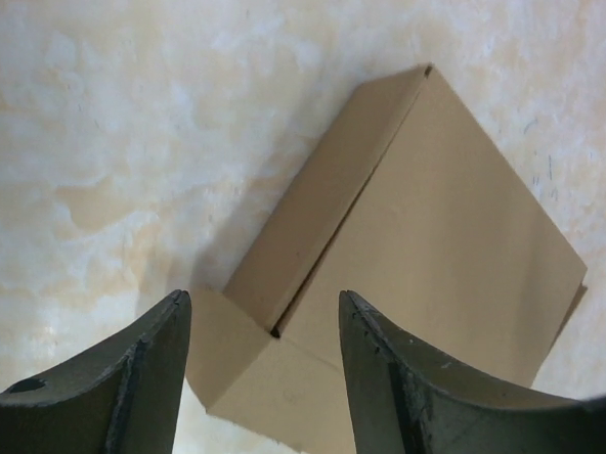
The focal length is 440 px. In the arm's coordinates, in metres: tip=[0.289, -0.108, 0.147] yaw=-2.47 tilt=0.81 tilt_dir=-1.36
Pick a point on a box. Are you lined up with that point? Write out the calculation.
Box: at (408, 222)
Where the gripper would land if lowered straight down: (169, 244)
Gap right in the image ≈ 0.129 m
Gap up in the image ≈ 0.015 m
Image right, in the arm's axes = (cos(yaw), sin(yaw)) = (cos(-2.47), sin(-2.47)) = (-0.783, -0.622)
Image up, in the arm's axes = (-sin(yaw), cos(yaw)) = (0.622, -0.783)
Move = gap right × image right + gap up × image up = 0.129 × (-0.783, -0.622) + 0.015 × (0.622, -0.783) = (-0.092, -0.092) m
New position = tip + move = (0.289, -0.108) + (-0.092, -0.092) = (0.197, -0.200) m
Length of the move = √((-0.092)² + (-0.092)²) = 0.130 m
Lined up (within 0.02 m)? 0.130 ≥ 0.02, so no
